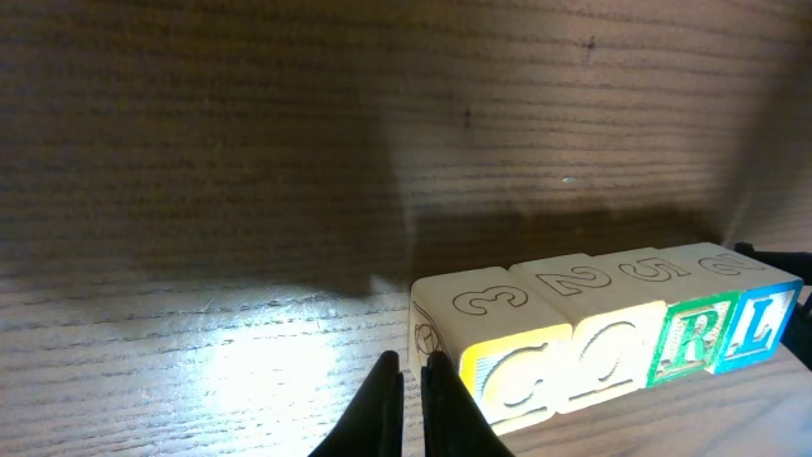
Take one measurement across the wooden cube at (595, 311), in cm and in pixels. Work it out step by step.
Actual size ≈ 4.1 cm
Opposite edges: (575, 254), (625, 393)
Apparent size = √((625 − 575)² + (393 − 254)²) = 148 px
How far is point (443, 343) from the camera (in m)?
0.094
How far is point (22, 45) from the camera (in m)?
0.067
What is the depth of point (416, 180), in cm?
10.1
